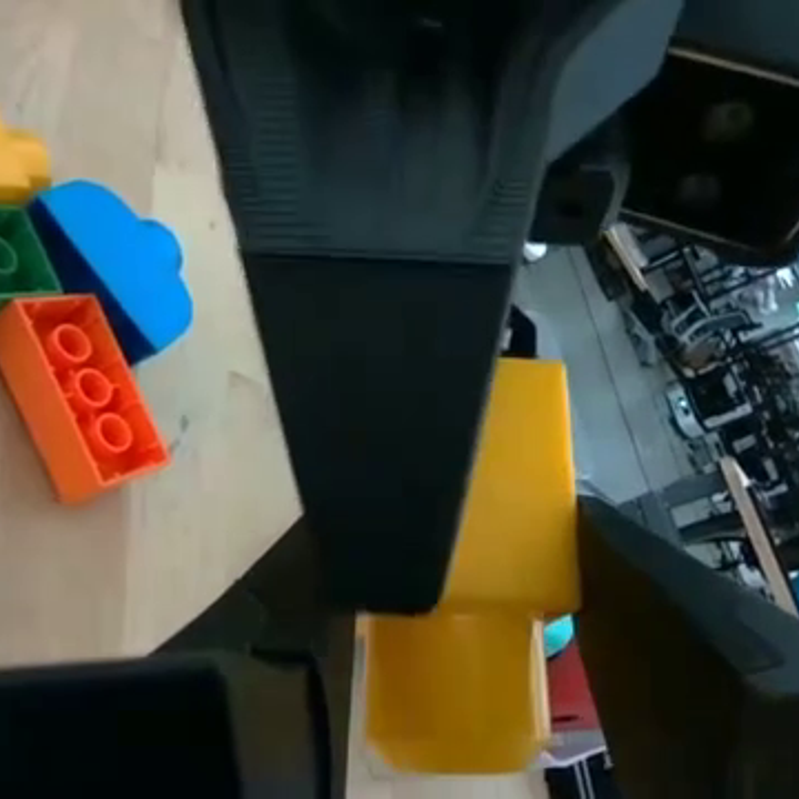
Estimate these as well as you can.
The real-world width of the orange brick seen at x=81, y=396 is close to 3.6 cm.
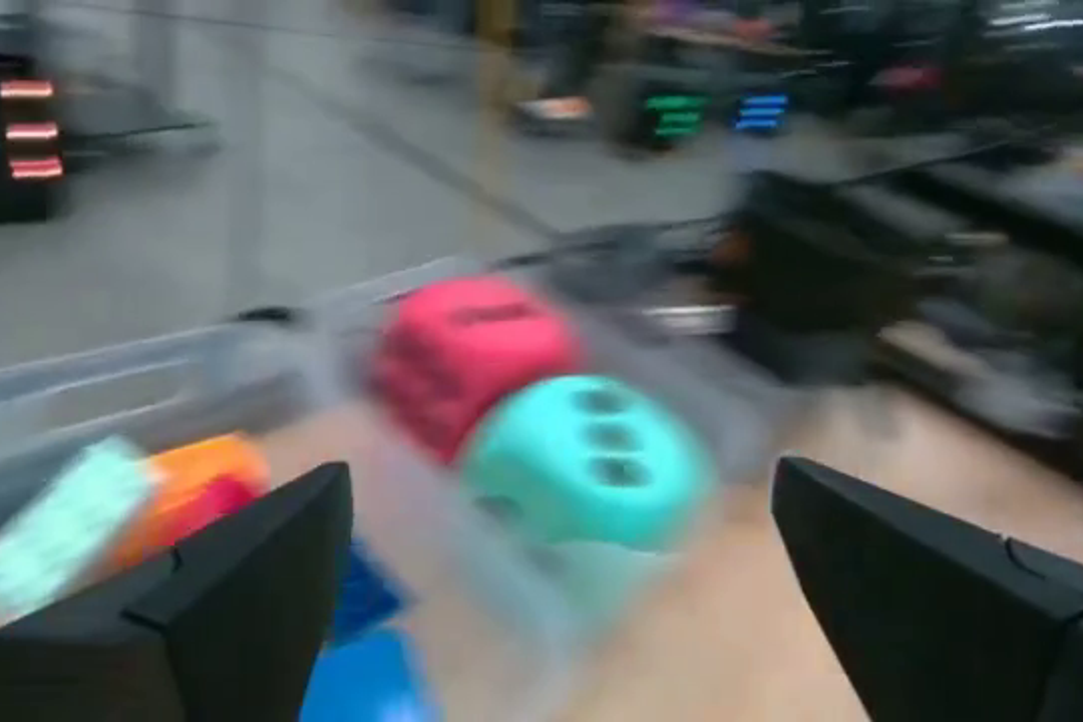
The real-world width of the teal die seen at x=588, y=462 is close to 8.8 cm.
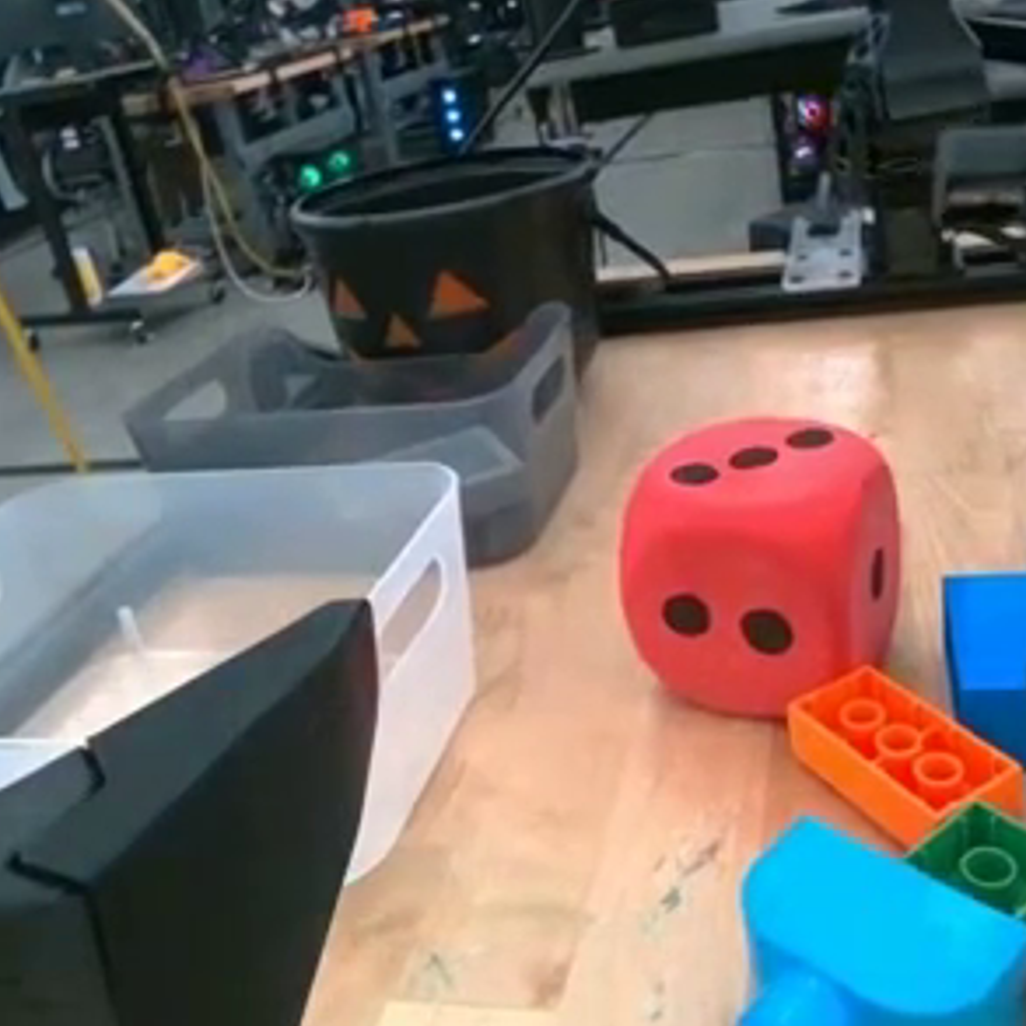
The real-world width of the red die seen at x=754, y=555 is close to 9.4 cm.
